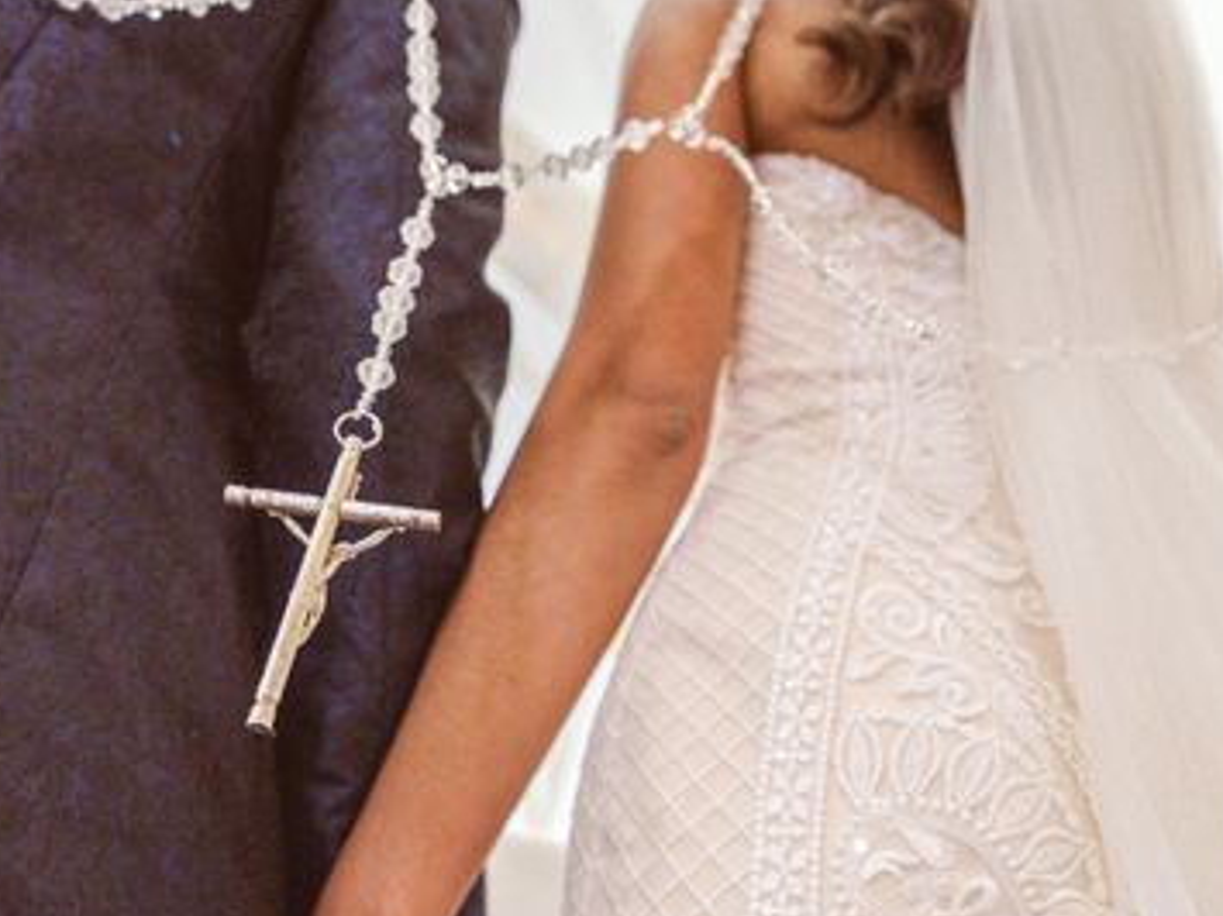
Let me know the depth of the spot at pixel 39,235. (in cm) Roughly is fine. The camera is 69 cm from the spot at pixel 39,235.
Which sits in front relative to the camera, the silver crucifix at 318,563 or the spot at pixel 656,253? The silver crucifix at 318,563, I think.
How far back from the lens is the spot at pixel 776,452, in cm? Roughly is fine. Maybe 92 cm.
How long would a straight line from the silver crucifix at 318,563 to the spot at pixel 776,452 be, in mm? Approximately 304 mm.
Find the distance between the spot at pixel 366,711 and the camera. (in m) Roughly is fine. Depth: 0.79 m.
